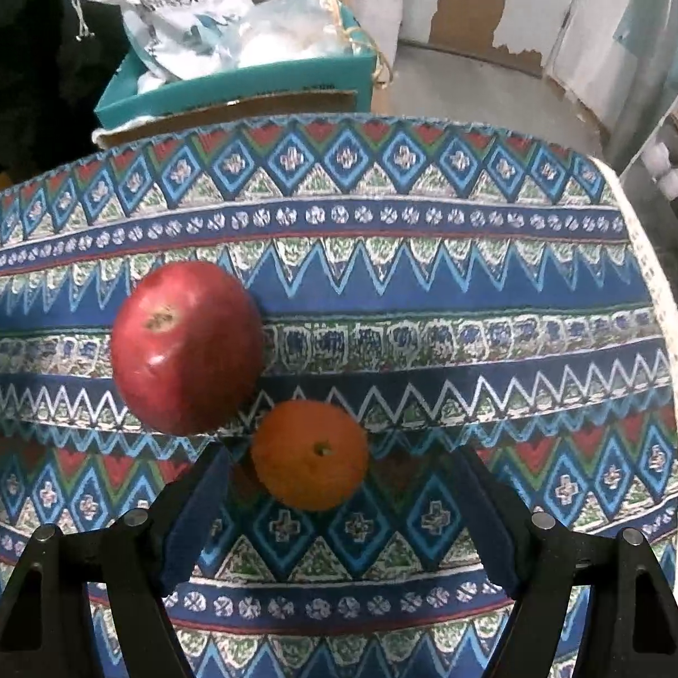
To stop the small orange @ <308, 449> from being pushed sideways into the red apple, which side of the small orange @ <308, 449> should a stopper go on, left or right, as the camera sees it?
left

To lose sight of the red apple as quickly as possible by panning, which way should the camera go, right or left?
right

